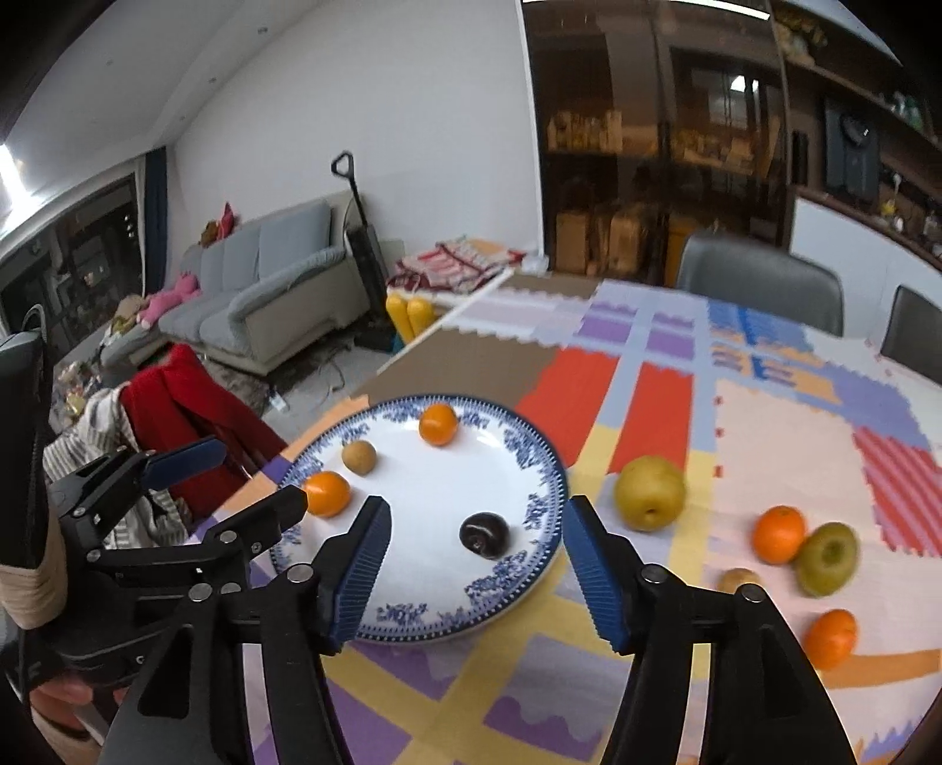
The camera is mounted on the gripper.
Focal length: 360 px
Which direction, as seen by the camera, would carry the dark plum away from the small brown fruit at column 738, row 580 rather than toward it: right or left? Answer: left
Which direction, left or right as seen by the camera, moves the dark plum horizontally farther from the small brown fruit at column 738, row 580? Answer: left
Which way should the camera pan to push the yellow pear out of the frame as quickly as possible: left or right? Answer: left
